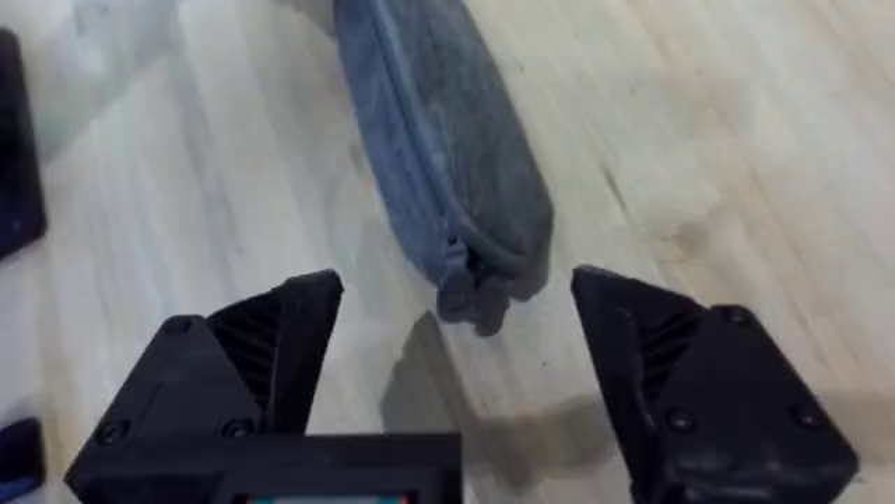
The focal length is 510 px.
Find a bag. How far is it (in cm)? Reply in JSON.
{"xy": [452, 160], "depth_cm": 22.3}
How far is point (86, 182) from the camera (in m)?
0.388
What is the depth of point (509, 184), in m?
0.245
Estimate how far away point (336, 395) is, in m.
0.302
